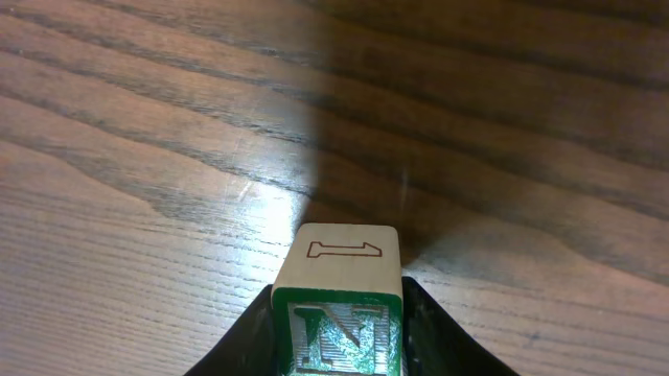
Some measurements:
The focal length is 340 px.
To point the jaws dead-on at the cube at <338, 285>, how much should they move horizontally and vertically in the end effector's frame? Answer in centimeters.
right by 0.2 cm, then up by 1.7 cm
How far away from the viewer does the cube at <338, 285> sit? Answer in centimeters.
about 7.9 cm
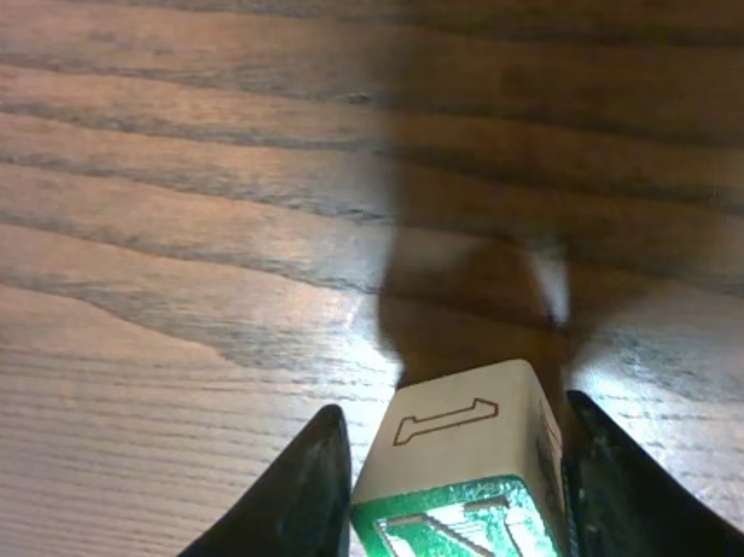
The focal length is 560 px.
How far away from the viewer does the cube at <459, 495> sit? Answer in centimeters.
about 8.2 cm
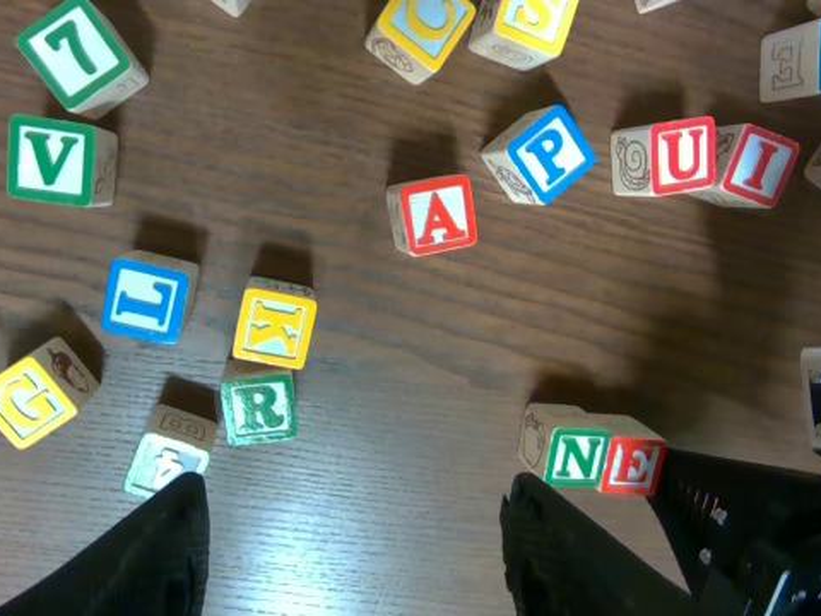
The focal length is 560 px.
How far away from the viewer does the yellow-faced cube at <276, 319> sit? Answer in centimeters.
about 22.7 cm
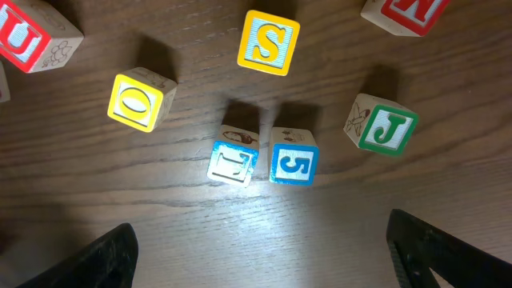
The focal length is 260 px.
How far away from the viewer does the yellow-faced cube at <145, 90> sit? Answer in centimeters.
about 15.5 cm
